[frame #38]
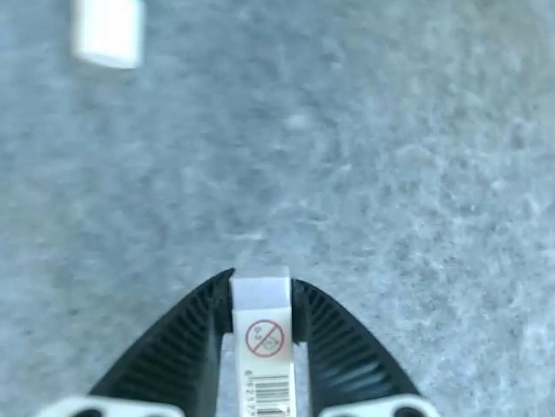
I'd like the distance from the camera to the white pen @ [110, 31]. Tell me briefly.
It's about 13.4 centimeters away.
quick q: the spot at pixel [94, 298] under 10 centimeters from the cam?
no
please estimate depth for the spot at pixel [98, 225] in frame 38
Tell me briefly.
Depth: 15.6 centimeters.
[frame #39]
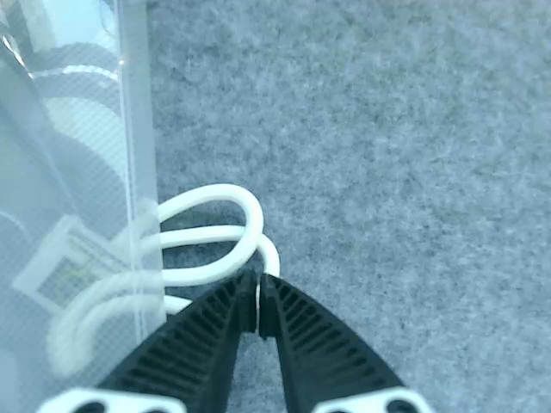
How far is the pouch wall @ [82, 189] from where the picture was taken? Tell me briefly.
I'd estimate 12.5 centimeters.
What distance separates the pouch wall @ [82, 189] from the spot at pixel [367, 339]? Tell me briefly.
Roughly 10.8 centimeters in a straight line.
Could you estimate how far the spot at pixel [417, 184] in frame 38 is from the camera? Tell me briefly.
It's about 16.2 centimeters away.
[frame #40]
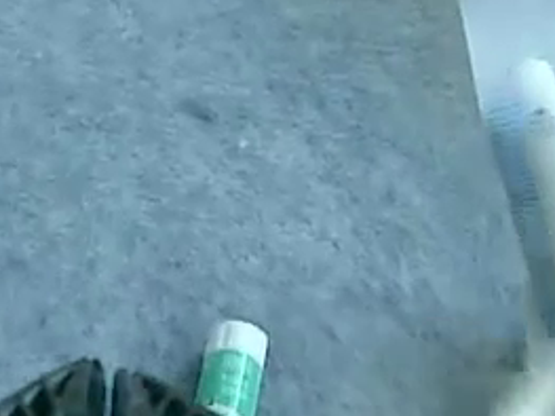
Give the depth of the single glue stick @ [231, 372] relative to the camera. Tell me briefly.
Somewhere near 29.0 centimeters.
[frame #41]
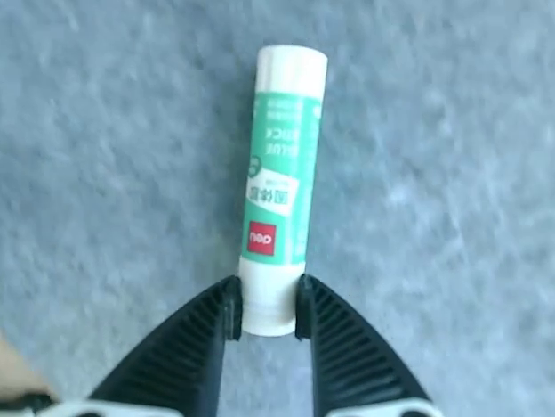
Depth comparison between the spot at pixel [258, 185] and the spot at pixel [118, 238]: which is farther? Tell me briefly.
The spot at pixel [118, 238] is the farther one.
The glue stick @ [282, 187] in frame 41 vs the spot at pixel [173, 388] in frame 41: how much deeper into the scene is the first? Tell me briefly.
Estimated 2.9 centimeters.
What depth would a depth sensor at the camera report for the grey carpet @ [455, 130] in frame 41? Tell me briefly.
It's about 12.5 centimeters away.
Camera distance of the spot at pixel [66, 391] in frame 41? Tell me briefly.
15.5 centimeters or so.
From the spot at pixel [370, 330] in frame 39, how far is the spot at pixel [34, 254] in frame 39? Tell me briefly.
Around 11.3 centimeters.
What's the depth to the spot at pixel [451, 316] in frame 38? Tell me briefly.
Maybe 16.7 centimeters.
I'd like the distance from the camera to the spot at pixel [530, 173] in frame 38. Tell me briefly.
It's 16.5 centimeters away.
